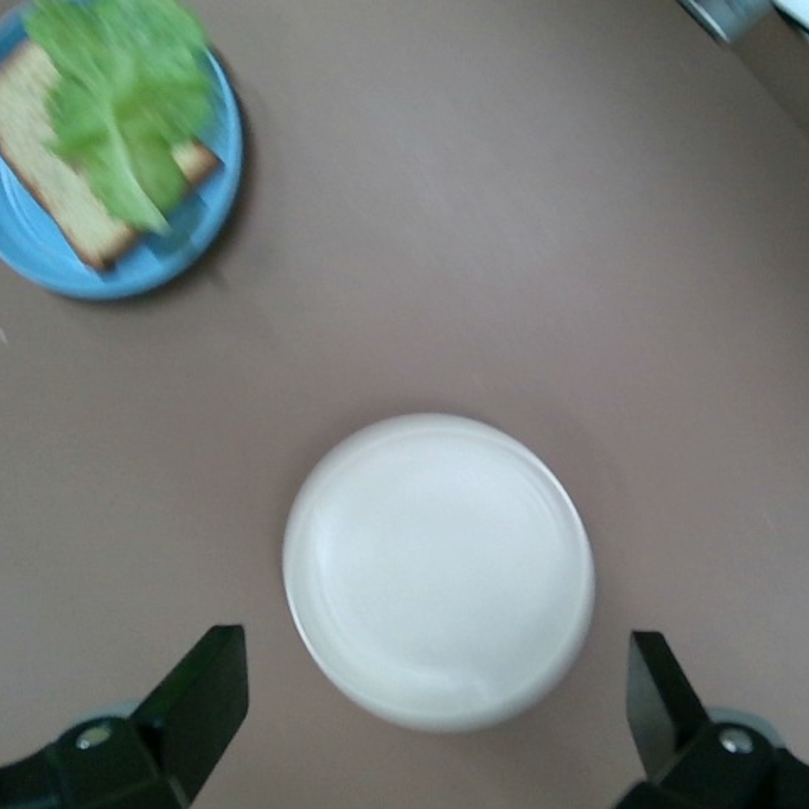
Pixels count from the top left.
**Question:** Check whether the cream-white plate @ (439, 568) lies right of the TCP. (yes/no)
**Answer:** no

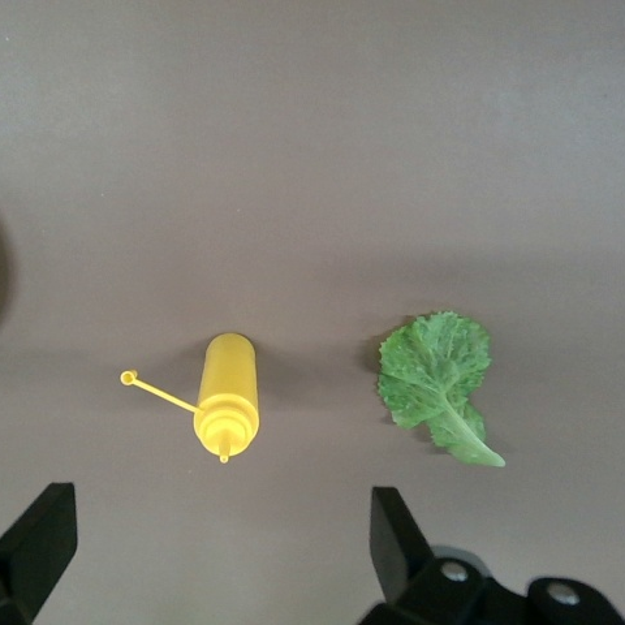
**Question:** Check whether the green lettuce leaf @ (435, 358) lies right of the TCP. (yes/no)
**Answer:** yes

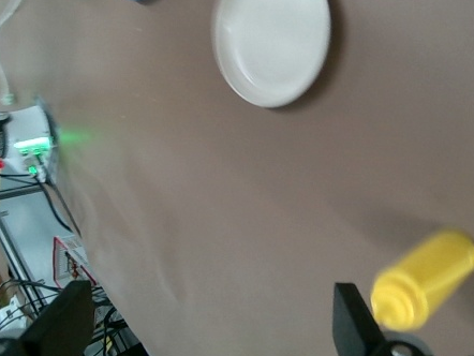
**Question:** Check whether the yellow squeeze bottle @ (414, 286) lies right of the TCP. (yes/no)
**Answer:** yes

